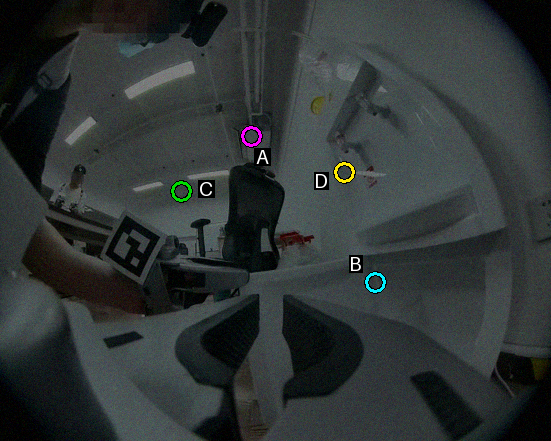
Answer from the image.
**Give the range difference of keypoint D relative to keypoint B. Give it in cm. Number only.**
6

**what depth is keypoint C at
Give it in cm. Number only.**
434

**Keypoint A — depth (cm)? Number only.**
250

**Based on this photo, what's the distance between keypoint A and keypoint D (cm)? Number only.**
276

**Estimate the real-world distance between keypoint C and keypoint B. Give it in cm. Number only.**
560

